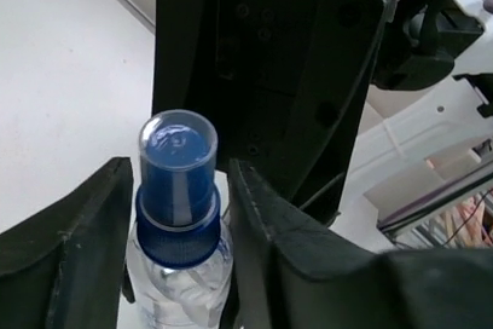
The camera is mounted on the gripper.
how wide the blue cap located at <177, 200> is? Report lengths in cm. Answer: 1.7
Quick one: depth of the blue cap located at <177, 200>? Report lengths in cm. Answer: 10.5
